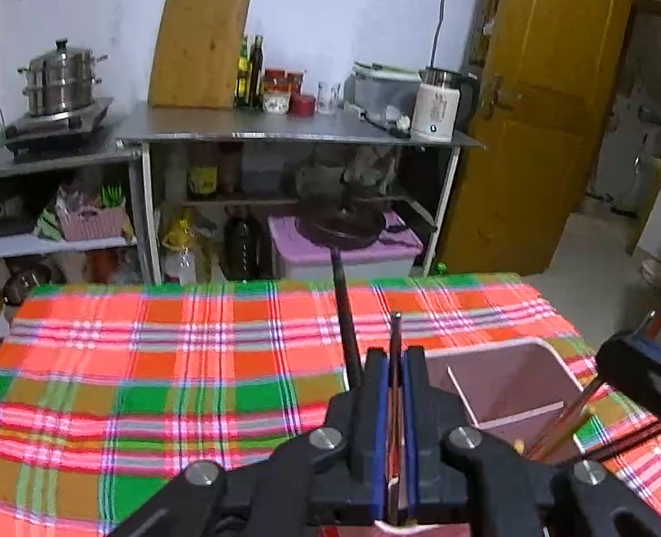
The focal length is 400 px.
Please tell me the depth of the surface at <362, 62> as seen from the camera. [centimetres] 144.2 centimetres
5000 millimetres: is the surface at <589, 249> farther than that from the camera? no
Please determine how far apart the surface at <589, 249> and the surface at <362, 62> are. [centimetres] 205.7 centimetres
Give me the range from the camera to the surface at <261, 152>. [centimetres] 142.4 centimetres
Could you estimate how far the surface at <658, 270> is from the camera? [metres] 2.056 metres
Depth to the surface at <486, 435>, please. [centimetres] 7.5 centimetres
